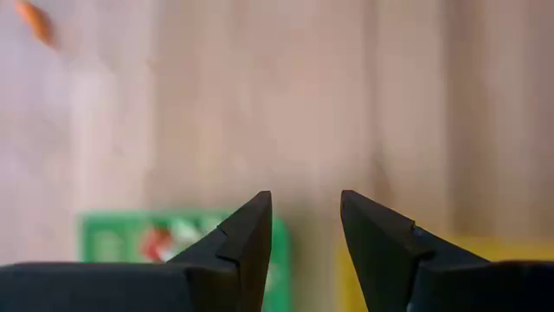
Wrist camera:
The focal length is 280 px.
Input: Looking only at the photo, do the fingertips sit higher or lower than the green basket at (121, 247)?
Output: higher
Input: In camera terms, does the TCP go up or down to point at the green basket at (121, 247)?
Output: down
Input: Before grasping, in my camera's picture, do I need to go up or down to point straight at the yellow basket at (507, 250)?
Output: down
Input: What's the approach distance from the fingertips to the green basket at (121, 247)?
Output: 3.3 in
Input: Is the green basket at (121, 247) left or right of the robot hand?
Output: left
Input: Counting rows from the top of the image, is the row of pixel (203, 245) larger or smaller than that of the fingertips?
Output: larger
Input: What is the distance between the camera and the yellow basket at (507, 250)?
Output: 6.7 in
